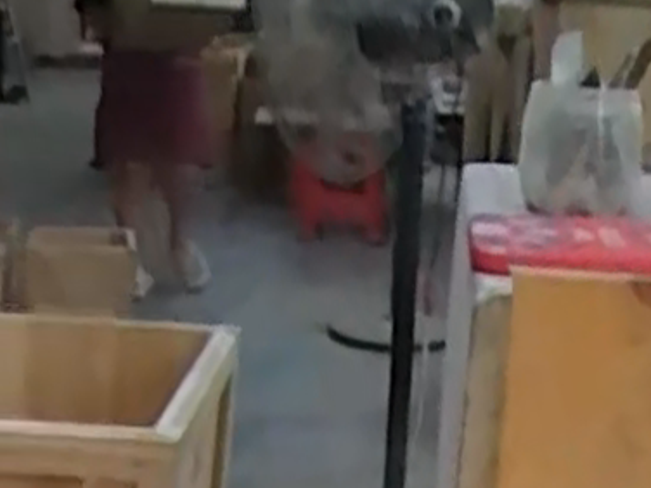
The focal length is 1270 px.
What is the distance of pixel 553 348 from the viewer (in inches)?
19.17

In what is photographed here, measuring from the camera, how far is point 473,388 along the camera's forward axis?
0.494 meters

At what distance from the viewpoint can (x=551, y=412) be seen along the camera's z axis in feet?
1.615

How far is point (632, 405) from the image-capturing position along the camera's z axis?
487 millimetres

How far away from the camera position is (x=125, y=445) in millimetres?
789

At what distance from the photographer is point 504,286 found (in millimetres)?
501

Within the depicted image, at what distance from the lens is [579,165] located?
64.1 cm

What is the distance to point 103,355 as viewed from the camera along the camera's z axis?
3.275 ft

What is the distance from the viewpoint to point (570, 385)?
48.9 centimetres
